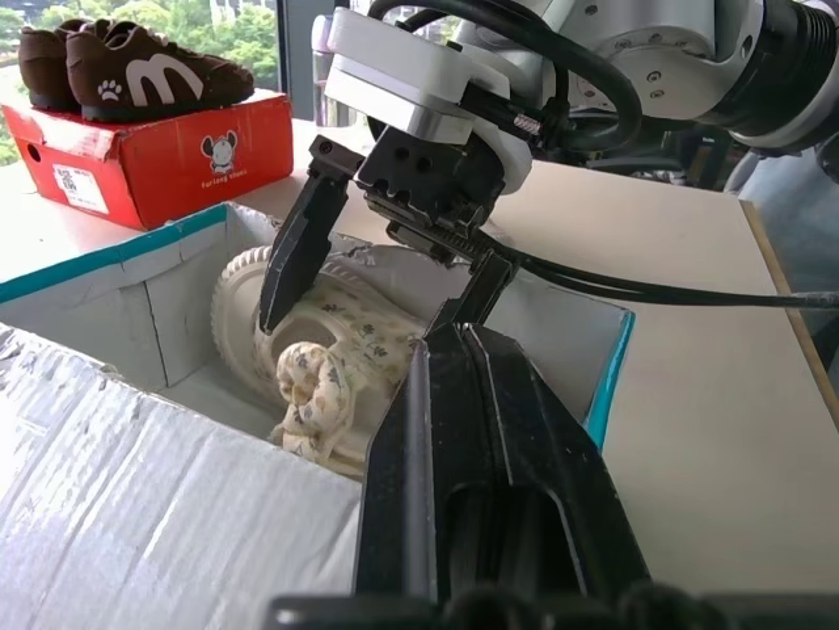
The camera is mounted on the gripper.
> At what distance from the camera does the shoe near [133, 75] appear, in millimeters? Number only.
397
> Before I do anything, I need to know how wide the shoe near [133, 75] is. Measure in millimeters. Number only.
60
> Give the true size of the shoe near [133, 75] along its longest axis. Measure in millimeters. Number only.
141
